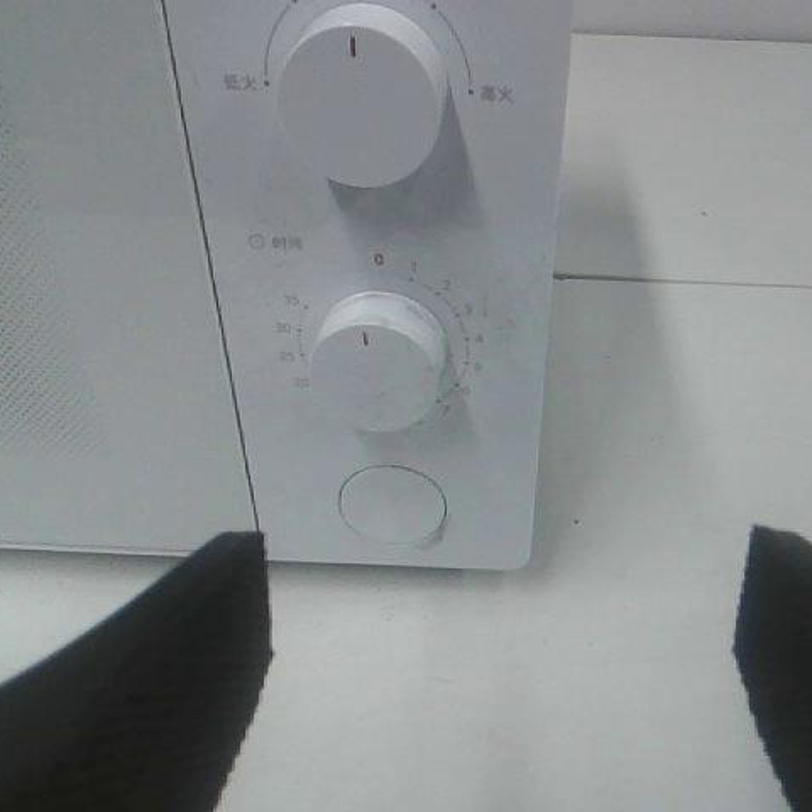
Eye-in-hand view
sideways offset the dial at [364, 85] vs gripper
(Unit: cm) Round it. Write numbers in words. Left: three centimetres
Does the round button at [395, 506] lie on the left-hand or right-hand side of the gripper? Left
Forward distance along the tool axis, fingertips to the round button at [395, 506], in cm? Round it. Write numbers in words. Fourteen centimetres
